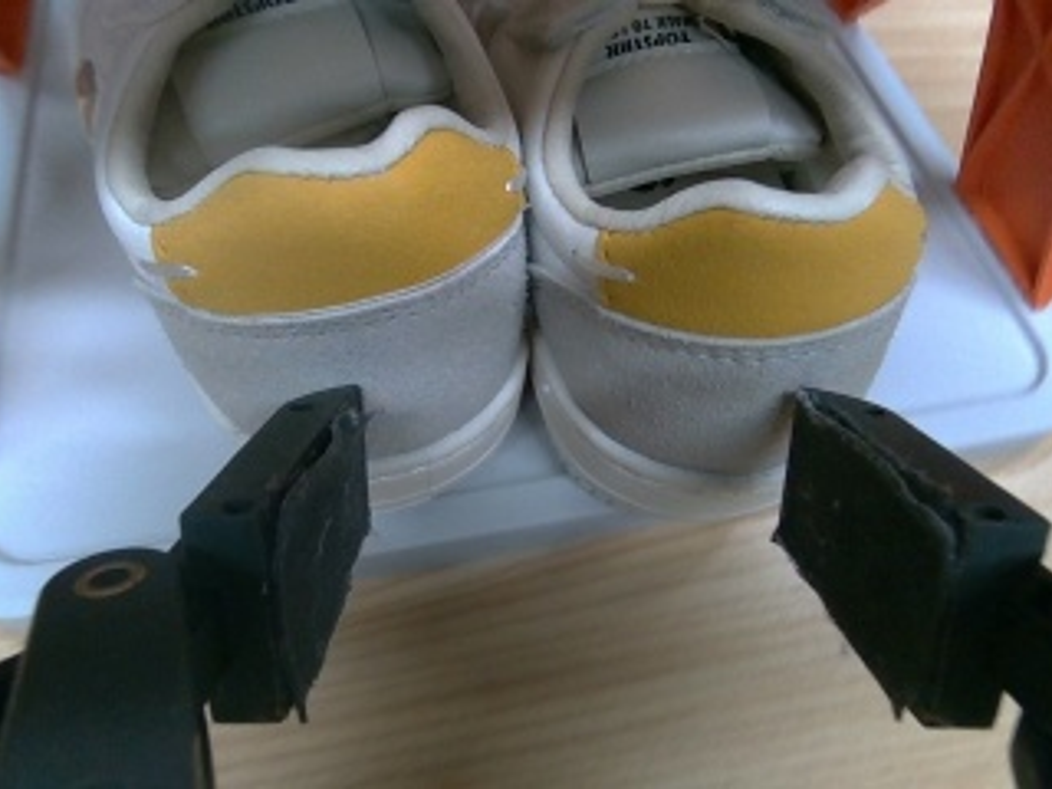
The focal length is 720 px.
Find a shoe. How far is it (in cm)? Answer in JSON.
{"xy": [307, 172], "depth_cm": 7.7}
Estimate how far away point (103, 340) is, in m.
0.148
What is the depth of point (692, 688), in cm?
13.2
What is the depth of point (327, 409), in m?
0.088
